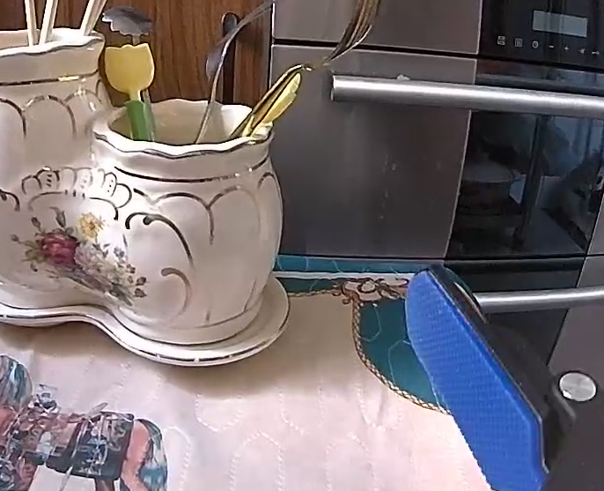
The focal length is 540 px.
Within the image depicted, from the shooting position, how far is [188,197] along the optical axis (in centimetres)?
20.9

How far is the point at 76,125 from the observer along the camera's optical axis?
21.9 centimetres

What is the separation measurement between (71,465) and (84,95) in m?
0.163

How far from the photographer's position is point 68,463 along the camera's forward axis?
195mm

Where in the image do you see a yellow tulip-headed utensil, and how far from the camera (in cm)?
(128, 80), 24.1 cm

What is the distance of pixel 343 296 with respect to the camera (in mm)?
330

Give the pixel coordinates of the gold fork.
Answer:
[365, 10]

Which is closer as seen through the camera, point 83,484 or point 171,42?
point 83,484

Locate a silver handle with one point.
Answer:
(217,75)

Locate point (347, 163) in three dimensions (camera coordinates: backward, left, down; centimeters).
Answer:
(-51.3, -4.4, -7.7)

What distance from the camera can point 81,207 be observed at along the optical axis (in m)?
0.219

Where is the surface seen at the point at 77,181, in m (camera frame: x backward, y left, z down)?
(-0.218, 0.096, -0.026)

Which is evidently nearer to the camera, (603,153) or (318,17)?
(318,17)

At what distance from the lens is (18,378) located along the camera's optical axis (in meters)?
0.230

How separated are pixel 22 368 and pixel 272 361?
0.123 meters

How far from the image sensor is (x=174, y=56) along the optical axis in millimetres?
454

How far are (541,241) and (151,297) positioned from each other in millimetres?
485

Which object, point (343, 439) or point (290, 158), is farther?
point (290, 158)

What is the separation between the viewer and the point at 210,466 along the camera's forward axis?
0.207 m

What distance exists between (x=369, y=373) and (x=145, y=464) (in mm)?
118
